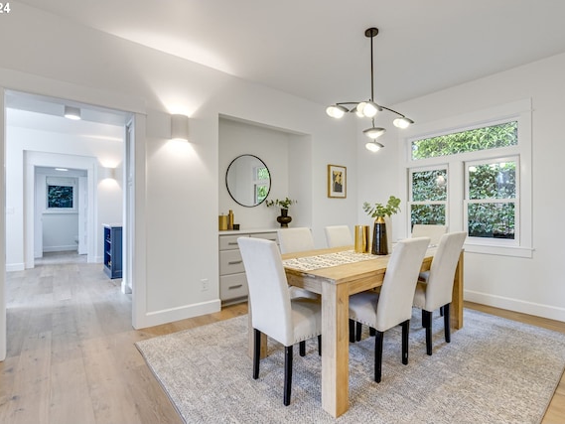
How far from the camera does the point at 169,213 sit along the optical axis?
2.97m

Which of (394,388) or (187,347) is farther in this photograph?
(187,347)

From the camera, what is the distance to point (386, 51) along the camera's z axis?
290cm

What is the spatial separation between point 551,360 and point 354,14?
3071mm

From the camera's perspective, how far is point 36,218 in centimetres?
717

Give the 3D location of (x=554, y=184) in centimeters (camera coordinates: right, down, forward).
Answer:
(282, -29, 300)

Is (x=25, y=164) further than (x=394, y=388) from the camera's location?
Yes

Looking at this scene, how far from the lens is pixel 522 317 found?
10.0ft

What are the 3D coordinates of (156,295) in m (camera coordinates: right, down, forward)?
(-1.25, 0.83, 2.88)

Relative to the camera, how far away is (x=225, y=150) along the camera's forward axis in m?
3.94

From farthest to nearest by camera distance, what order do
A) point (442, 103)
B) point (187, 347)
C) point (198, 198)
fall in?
point (442, 103), point (198, 198), point (187, 347)

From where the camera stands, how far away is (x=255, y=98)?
3.64 m

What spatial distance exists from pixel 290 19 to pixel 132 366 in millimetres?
2990

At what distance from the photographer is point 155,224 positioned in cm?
288

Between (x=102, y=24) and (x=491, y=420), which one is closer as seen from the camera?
(x=491, y=420)

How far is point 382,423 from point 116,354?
6.49ft

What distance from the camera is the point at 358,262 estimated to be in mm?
2110

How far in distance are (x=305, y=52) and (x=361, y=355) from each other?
2.86 metres

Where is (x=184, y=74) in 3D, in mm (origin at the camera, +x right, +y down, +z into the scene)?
(-1038, -1450, 3064)

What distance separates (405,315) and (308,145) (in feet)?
9.57

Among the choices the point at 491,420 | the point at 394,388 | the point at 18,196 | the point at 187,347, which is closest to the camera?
the point at 491,420

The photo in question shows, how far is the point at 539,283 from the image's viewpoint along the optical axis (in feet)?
10.1

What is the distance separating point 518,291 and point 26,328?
16.7ft
